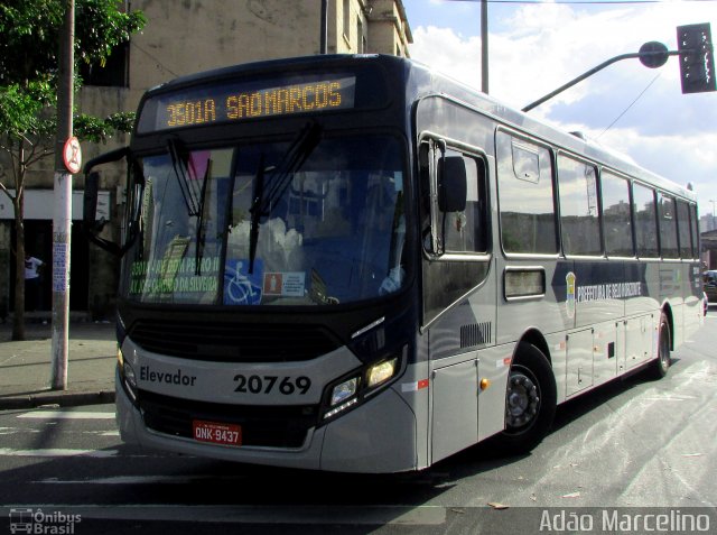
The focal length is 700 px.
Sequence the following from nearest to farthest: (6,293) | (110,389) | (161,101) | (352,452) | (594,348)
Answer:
1. (352,452)
2. (161,101)
3. (594,348)
4. (110,389)
5. (6,293)

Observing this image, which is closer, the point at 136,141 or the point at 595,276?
the point at 136,141

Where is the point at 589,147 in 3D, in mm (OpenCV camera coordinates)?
(2709, -1403, 8164)

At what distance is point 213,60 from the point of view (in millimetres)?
19250

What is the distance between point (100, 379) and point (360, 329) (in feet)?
23.1

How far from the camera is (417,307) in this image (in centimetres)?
454

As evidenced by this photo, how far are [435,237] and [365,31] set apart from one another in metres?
22.7

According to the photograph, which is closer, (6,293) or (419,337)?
(419,337)

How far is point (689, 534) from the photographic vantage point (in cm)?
460

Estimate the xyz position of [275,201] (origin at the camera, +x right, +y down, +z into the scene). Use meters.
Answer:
(-0.56, -0.44, 4.69)

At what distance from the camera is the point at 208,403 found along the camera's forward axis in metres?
4.70

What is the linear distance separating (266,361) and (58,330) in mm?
5948

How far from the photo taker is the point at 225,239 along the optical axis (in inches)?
189

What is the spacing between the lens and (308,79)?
4852 millimetres

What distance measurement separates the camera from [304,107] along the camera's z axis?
15.8 ft

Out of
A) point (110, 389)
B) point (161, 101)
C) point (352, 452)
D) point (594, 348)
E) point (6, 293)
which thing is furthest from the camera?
point (6, 293)

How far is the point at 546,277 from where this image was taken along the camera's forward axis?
6629 millimetres

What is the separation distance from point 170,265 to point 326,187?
1.33m

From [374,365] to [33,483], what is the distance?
320 centimetres

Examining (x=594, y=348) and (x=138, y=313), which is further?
(x=594, y=348)

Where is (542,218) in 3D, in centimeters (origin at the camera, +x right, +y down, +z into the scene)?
(178, -48, 674)

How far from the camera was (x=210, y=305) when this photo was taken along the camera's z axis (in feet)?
15.6

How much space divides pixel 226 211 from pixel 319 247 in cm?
74
